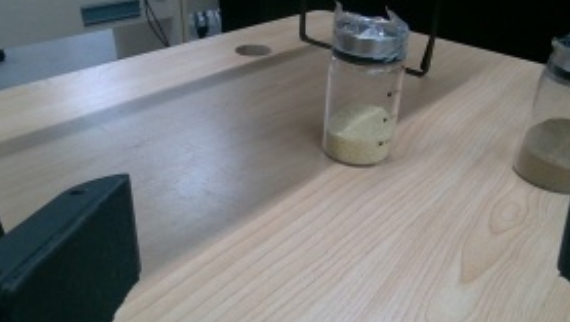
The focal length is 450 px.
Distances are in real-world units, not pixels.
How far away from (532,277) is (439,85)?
34.6 centimetres

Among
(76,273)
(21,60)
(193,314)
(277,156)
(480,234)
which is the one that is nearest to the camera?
(76,273)

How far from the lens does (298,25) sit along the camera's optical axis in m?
0.806

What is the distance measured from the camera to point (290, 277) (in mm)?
291

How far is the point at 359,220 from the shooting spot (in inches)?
13.51

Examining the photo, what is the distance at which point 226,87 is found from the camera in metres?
0.555

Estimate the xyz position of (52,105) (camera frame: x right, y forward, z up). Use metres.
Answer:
(-0.257, 0.501, 0.061)

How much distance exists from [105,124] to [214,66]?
7.59 inches

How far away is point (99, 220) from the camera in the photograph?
0.078 metres

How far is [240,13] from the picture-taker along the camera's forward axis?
5.885ft

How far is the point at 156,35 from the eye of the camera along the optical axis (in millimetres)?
1895

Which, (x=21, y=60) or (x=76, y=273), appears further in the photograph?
(x=21, y=60)

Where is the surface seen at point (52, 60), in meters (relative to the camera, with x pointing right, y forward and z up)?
(-1.245, 2.425, 0.539)

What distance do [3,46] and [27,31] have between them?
0.297 feet

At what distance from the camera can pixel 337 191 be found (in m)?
0.374

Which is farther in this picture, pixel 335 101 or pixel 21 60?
pixel 21 60

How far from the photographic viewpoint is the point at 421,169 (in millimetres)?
409

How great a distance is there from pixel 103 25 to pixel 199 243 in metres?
1.621

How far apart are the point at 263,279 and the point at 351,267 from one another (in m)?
0.060

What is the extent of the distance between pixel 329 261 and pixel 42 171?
26.1 cm

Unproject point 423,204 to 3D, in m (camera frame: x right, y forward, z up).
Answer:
(0.114, 0.364, -0.036)

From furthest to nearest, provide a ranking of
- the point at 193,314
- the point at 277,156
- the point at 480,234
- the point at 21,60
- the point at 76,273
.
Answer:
the point at 21,60 > the point at 277,156 > the point at 480,234 > the point at 193,314 > the point at 76,273
